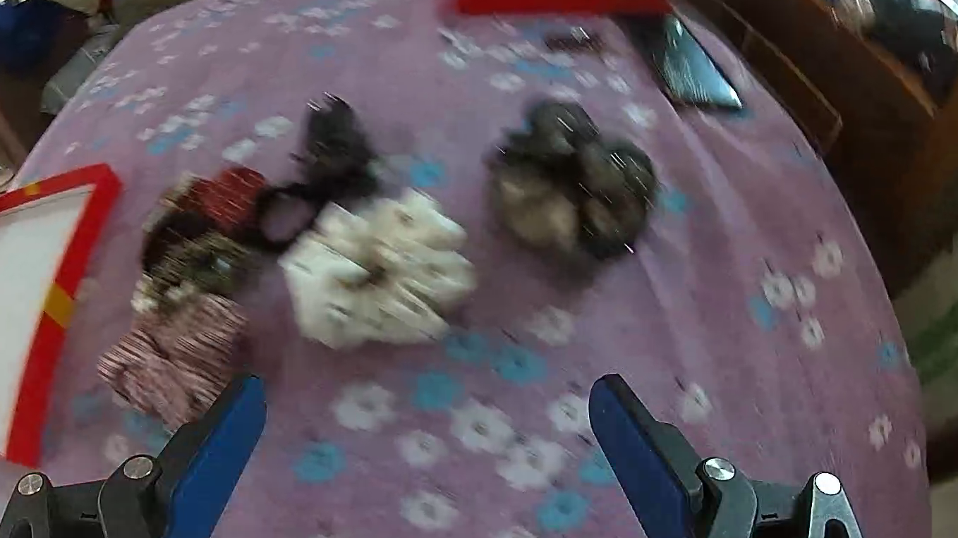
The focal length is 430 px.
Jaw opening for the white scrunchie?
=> About 8.0 cm.
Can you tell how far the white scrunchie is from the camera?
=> About 20.0 cm.
